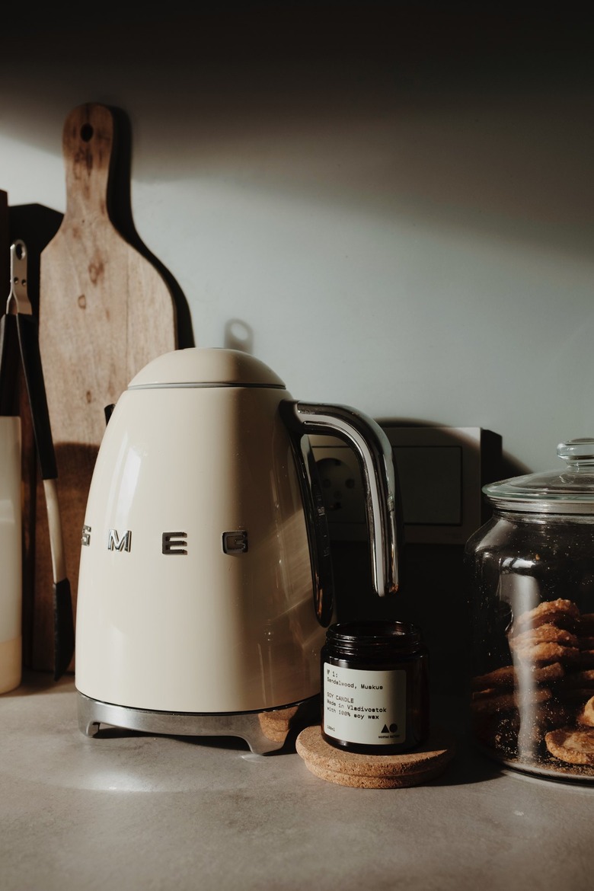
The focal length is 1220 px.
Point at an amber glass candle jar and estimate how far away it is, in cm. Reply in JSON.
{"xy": [374, 687], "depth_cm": 70.6}
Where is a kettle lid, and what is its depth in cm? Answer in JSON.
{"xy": [205, 370], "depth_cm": 76.3}
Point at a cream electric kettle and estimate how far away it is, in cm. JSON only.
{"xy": [214, 550], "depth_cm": 73.8}
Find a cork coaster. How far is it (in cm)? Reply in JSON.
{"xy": [376, 764], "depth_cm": 69.6}
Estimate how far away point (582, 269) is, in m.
0.844
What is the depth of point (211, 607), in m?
0.735
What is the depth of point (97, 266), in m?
0.961
